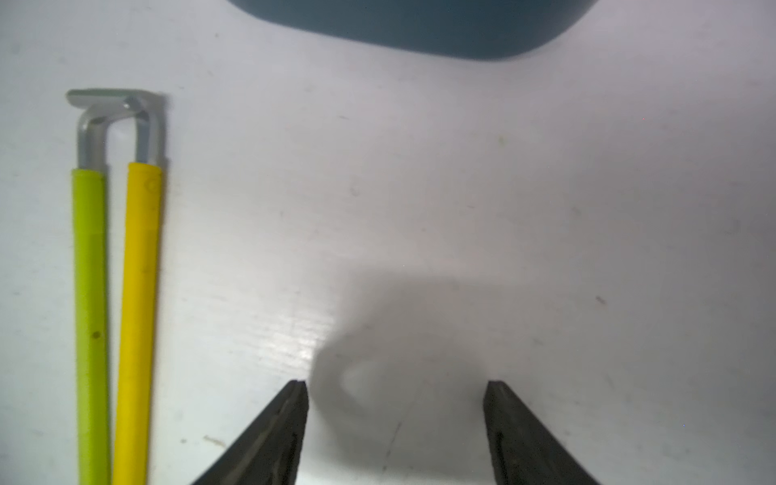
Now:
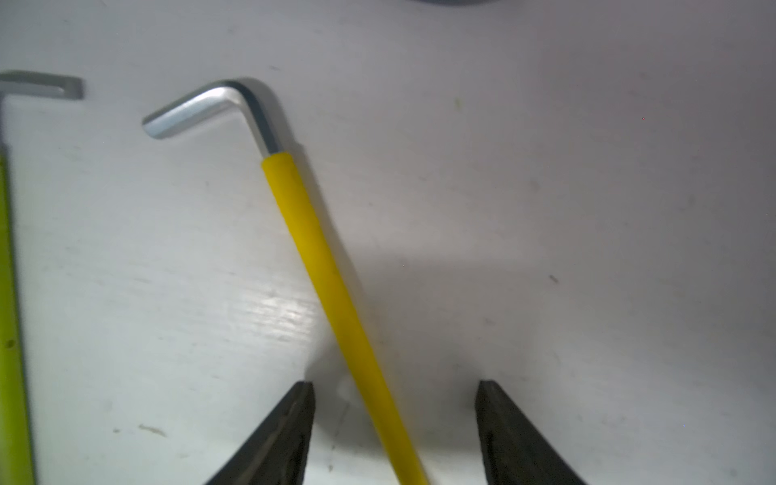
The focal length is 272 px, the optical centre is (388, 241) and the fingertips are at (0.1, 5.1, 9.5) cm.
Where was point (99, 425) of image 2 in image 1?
[169, 434]
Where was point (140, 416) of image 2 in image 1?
[205, 427]
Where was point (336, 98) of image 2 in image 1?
[393, 139]
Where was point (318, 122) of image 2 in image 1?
[378, 160]
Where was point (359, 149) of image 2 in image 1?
[412, 182]
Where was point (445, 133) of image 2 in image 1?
[489, 168]
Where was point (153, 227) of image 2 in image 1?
[234, 251]
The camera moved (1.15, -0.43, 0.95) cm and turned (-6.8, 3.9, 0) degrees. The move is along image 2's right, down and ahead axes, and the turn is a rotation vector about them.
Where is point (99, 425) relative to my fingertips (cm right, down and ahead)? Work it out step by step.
Match in image 1: (169, 434)
Lens distortion: small
With the camera's turn undone = (169, 434) rotated by (6.8, -3.9, 0) degrees = (155, 398)
Disparity in x = 155 - 99 = 56 px
Pixels from centre = 155 - 388 = -233 px
Depth = (focal length × move right - pixels from centre × move ahead) / disparity = (272 × 1.15 - (-233) × 0.95) / 56 = (312.8 - (-221.35)) / 56 = 534.15 / 56 = 9.5 cm
Right of the camera ≈ -10.1 cm
Down from the camera ≈ 6.0 cm
From the fingertips = (right, down, depth) - fingertips = (-10.1, 6.0, 9.5) - (0.1, 5.1, 9.5) = (-10.2, 0.9, 0.0) cm
Between the fingers? no
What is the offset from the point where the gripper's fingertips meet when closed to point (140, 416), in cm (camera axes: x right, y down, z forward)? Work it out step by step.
Match in image 1: (205, 427)
Lens distortion: small
With the camera's turn undone = (205, 427) rotated by (6.8, -3.9, 0) degrees = (191, 390)
Disparity in x = 191 - 140 = 51 px
Pixels from centre = 191 - 388 = -197 px
Depth = (focal length × move right - pixels from centre × move ahead) / disparity = (272 × 1.15 - (-197) × 0.95) / 51 = (312.8 - (-187.15)) / 51 = 499.95 / 51 = 9.8 cm
Right of the camera ≈ -9.0 cm
Down from the camera ≈ 5.9 cm
From the fingertips = (right, down, depth) - fingertips = (-9.0, 5.9, 9.8) - (0.1, 5.1, 9.5) = (-9.1, 0.8, 0.3) cm
Between the fingers? no
